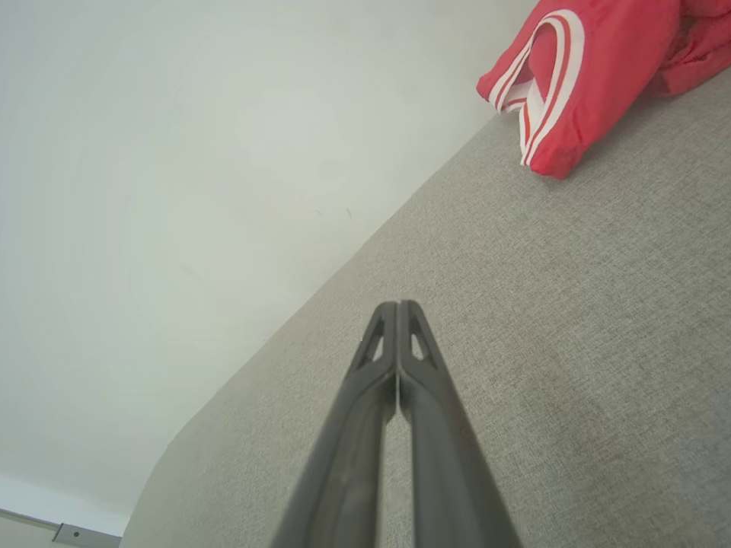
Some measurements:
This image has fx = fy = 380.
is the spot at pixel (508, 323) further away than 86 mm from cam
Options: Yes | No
Yes
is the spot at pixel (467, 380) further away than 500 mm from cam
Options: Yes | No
No
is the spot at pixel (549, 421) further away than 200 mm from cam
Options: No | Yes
No
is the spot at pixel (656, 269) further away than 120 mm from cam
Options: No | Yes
Yes
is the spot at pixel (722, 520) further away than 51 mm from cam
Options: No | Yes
Yes
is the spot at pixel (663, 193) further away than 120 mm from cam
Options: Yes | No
Yes
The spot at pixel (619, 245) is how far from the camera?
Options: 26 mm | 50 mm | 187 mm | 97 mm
187 mm
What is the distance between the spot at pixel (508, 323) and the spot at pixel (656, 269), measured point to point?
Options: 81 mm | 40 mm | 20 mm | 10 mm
81 mm
